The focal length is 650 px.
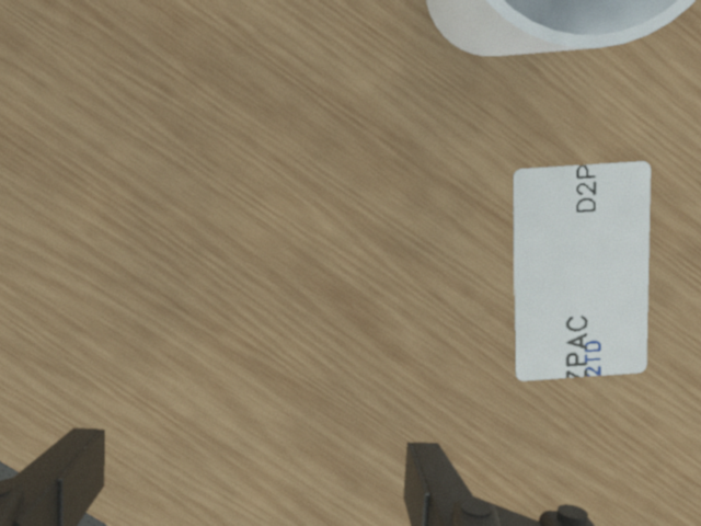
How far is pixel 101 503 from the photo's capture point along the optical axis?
0.27 meters

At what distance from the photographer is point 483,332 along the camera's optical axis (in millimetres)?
268

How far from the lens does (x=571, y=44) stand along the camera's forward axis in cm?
16.5

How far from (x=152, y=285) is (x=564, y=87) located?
17.7 cm

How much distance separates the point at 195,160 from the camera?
24.8 cm

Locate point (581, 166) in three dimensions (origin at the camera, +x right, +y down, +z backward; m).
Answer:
(0.090, -0.038, -0.259)

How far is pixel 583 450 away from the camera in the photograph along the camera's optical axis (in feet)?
0.92

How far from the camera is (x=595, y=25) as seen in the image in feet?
0.64

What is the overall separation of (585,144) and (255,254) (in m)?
0.14

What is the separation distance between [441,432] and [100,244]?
157mm

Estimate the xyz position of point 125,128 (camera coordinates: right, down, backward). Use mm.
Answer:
(-85, -51, -245)

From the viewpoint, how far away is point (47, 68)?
0.24 meters

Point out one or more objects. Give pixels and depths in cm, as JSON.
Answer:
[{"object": "card", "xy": [581, 270], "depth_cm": 26.6}]

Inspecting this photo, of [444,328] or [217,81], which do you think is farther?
[444,328]

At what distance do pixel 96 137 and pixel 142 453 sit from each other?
12.8cm

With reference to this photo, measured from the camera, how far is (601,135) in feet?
0.85
